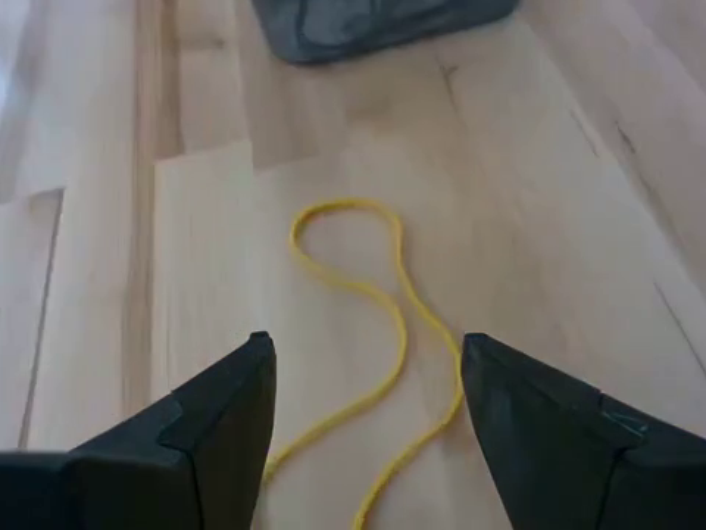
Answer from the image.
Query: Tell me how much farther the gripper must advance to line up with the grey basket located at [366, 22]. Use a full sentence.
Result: The gripper's remaining advance to be level with the grey basket located at [366, 22] is 0.138 meters.
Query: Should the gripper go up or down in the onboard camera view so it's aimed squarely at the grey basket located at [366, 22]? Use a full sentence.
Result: Per the wrist feed, pointing the jaws at the grey basket located at [366, 22] needs a move up.
